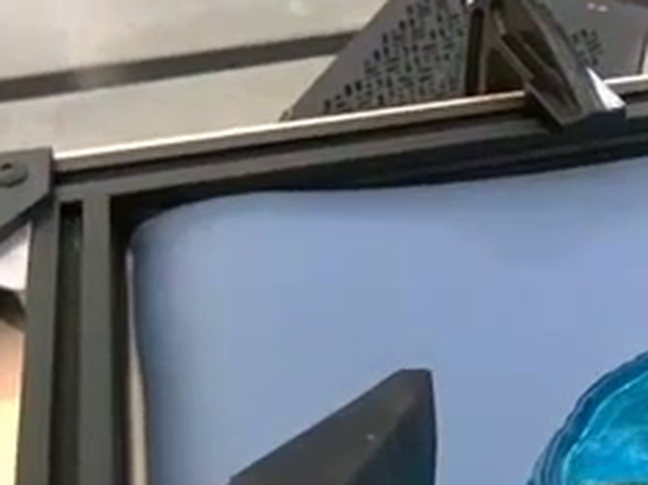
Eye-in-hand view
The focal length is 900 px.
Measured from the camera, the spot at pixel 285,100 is 180 cm away.
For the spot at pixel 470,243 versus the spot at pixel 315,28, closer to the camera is the spot at pixel 470,243.
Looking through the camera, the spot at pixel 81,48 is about 199 cm away.
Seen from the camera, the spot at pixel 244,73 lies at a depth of 188 cm.
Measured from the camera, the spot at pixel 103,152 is 30 cm away.
